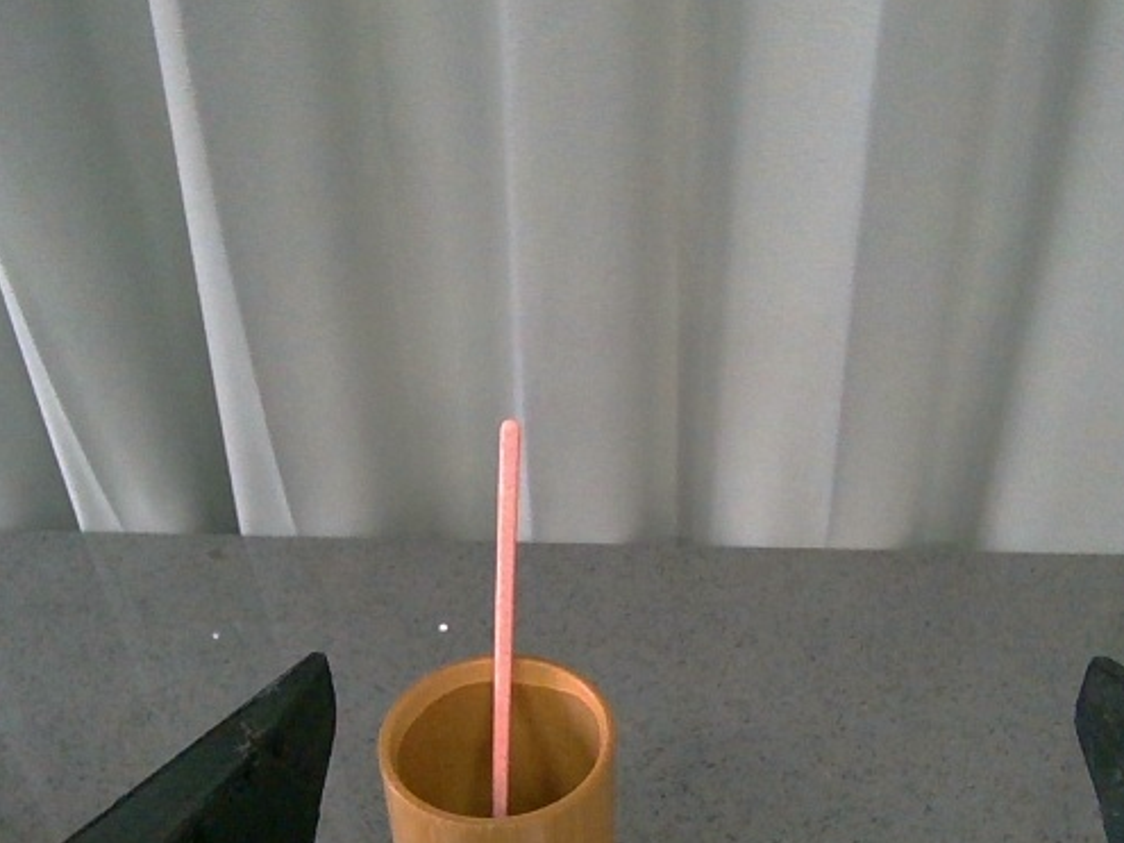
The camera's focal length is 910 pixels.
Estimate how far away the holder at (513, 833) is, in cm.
30.9
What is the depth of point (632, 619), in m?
0.573
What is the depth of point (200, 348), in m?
0.625
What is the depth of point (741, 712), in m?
0.500
